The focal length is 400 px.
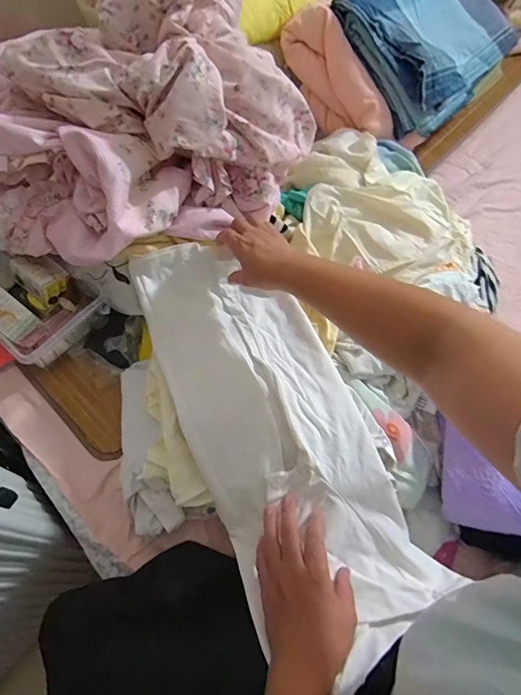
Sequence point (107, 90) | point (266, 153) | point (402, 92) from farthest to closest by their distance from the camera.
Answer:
point (402, 92) > point (266, 153) > point (107, 90)

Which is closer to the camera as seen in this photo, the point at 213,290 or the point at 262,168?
the point at 262,168

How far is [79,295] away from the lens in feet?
2.042

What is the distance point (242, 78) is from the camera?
48.1 cm

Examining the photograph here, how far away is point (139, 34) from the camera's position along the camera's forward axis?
1.589ft

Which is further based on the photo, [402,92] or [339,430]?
[402,92]

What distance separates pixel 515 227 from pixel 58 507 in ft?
3.224

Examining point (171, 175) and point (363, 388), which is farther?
point (363, 388)

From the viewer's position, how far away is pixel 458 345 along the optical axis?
1.078 ft

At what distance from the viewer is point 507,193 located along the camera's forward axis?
2.904ft

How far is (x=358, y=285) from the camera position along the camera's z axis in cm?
40.4

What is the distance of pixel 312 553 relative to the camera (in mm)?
423

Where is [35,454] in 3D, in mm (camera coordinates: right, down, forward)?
(-336, 159, 575)

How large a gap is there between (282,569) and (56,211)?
1.780ft

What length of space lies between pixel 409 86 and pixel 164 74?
492 millimetres

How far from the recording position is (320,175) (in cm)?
72.9

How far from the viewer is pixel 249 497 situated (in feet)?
1.590

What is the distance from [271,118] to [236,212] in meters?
0.134

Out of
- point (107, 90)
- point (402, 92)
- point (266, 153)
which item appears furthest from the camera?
point (402, 92)

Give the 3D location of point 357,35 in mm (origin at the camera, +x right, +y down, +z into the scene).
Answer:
(171, -556, 696)

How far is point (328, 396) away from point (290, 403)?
55 mm

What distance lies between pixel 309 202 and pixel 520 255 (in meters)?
0.463

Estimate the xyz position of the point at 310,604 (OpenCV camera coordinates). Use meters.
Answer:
(0.045, 0.239, 0.387)
